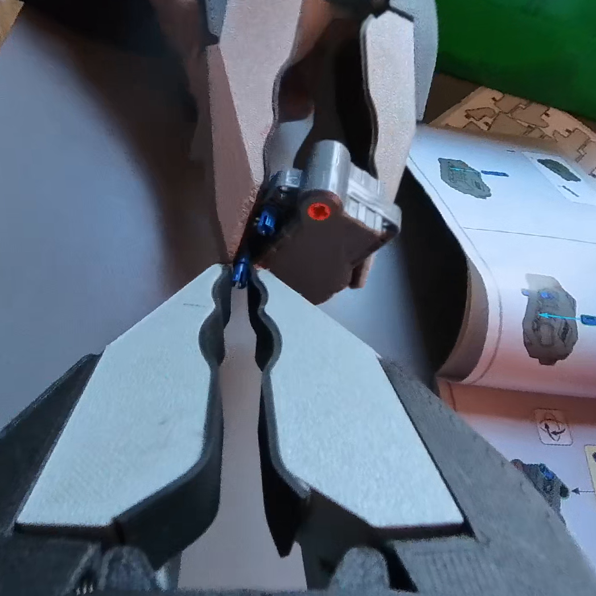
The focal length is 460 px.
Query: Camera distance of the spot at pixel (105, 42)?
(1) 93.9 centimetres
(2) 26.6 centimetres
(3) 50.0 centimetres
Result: (2)
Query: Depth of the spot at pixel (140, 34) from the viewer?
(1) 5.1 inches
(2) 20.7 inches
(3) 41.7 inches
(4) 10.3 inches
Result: (4)
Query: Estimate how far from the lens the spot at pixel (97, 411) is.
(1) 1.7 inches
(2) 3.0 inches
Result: (2)
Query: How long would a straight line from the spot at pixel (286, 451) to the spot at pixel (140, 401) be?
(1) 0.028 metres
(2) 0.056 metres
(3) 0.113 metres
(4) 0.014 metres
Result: (1)
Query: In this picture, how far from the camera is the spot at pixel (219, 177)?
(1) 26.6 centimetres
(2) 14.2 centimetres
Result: (2)
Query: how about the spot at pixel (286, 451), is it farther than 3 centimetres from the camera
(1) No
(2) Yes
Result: (2)
